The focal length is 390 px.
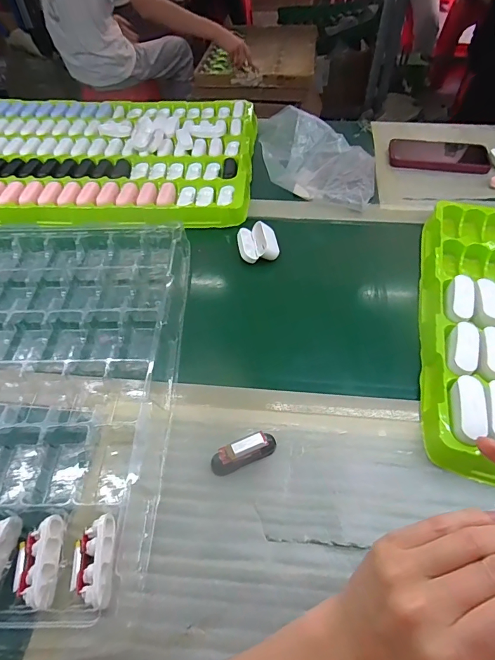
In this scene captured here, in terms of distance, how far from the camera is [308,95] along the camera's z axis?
1.579 meters

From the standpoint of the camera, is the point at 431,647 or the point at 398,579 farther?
the point at 398,579

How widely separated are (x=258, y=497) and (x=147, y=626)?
12.2 cm

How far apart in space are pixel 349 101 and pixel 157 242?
80.23 inches

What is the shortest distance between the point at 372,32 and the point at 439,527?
2.530 m

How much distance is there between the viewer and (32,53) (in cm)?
181.7

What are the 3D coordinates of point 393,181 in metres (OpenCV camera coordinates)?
(0.246, -0.250, 0.653)

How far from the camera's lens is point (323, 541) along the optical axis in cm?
32.4

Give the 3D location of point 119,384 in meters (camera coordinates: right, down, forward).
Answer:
(-0.134, 0.057, 0.417)

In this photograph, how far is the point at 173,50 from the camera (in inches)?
71.65

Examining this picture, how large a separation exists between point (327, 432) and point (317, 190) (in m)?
0.403

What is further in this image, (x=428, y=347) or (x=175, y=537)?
(x=428, y=347)

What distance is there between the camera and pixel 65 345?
1.549ft

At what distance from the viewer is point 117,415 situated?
0.403 metres

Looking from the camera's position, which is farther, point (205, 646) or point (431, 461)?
point (431, 461)

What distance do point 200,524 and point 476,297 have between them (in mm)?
380

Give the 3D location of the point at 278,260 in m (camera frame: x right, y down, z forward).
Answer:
(0.045, -0.101, 0.570)

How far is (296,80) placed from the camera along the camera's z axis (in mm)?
1461

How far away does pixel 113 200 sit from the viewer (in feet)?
1.986

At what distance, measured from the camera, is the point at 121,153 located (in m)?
0.697

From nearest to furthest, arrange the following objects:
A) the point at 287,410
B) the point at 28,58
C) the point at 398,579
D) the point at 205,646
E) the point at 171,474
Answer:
the point at 398,579 → the point at 205,646 → the point at 171,474 → the point at 287,410 → the point at 28,58

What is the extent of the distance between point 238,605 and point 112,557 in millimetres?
104

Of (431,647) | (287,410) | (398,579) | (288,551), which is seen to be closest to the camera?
(431,647)
